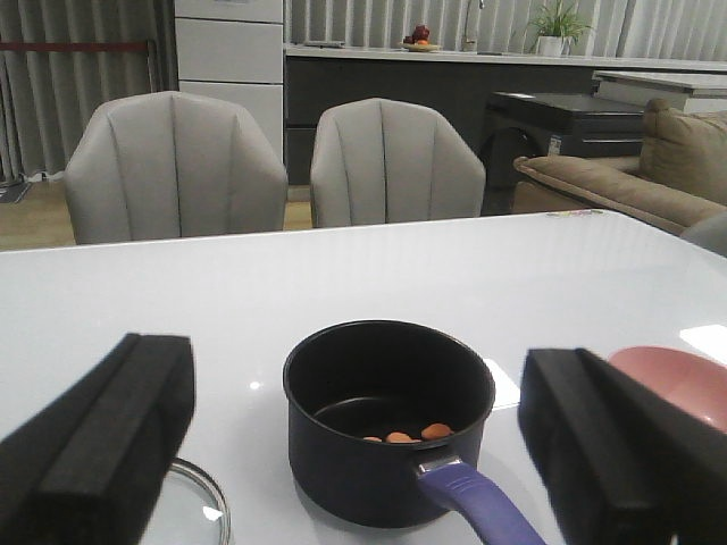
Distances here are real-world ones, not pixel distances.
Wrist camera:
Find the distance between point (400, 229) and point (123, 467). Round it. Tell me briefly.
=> Around 95 centimeters, point to point.
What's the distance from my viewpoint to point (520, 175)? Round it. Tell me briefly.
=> Looks like 204 centimeters.
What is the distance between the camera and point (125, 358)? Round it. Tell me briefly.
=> 10 centimeters from the camera.
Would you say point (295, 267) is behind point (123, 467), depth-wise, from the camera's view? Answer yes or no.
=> Yes
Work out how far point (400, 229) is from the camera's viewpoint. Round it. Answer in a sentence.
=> The camera is 102 centimeters from point (400, 229).
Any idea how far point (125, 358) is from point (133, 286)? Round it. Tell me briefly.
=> ~70 centimeters
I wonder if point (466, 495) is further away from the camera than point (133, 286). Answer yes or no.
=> No
